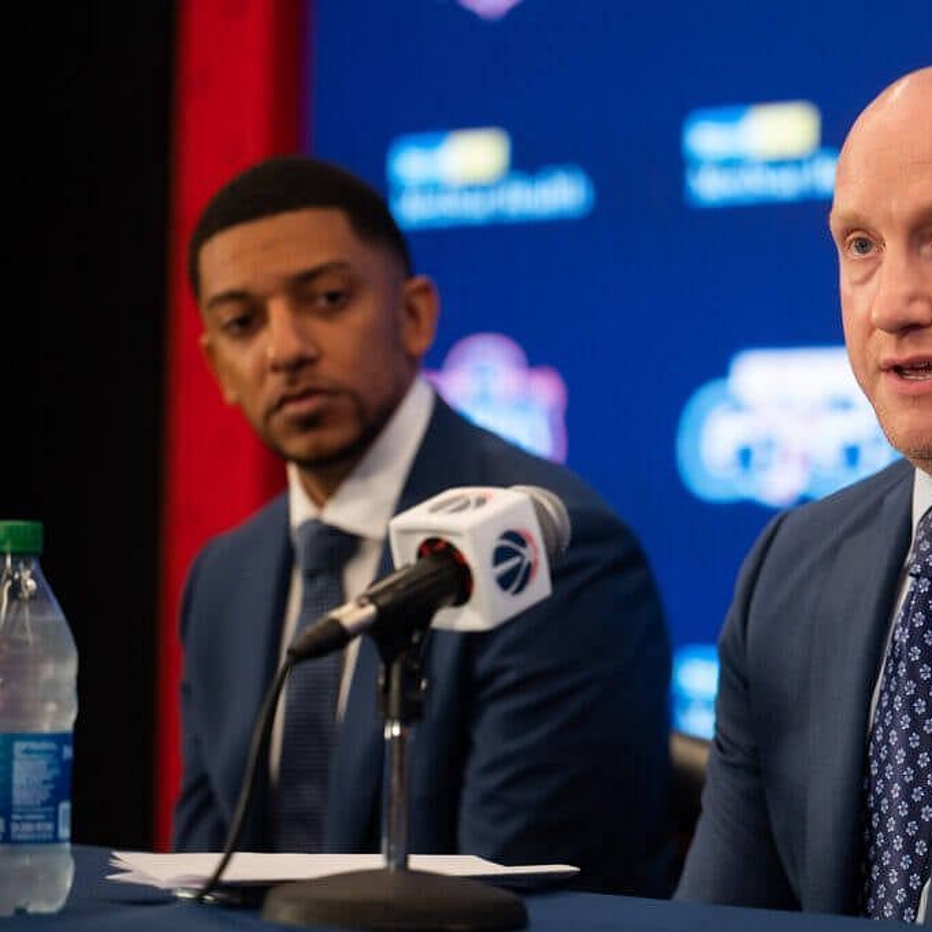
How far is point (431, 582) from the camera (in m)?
3.906
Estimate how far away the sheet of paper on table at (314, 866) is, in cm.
402.6
